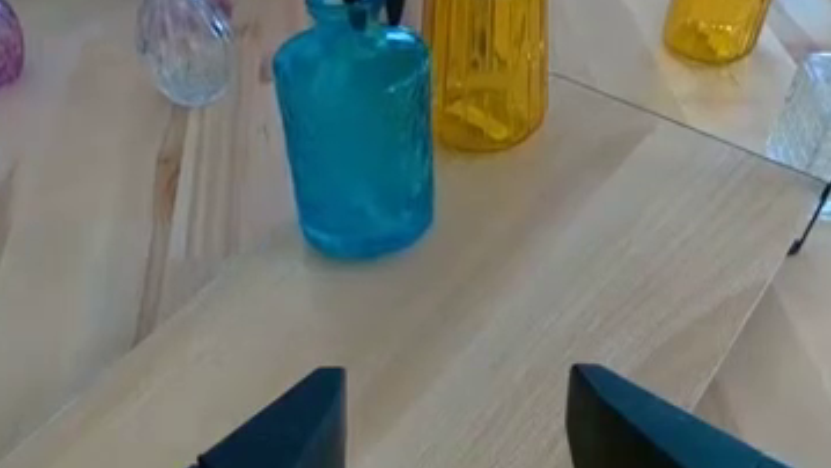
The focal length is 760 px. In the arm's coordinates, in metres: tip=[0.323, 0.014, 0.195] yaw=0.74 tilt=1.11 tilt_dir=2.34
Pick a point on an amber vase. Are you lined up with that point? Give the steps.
Amber vase: pixel (487, 22)
Spot straight below the gripper: below the picture
Error right in the picture: about 0.026 m
Error up in the picture: about 0.246 m
Picture right, in the arm's axes = (cos(yaw), sin(yaw)) = (cos(0.74), sin(0.74)) = (0.738, 0.674)
Picture up, in the arm's axes = (-sin(yaw), cos(yaw)) = (-0.674, 0.738)
Move = error right * picture right + error up * picture up = 0.026 * (0.738, 0.674) + 0.246 * (-0.674, 0.738) = (-0.147, 0.199) m
Target = tip + move = (0.323, 0.014) + (-0.147, 0.199) = (0.176, 0.213) m
Length of the move = sqrt((-0.147)^2 + 0.199^2) = 0.247 m
Lined up (within 0.02 m)? 0.247 >= 0.02, so no
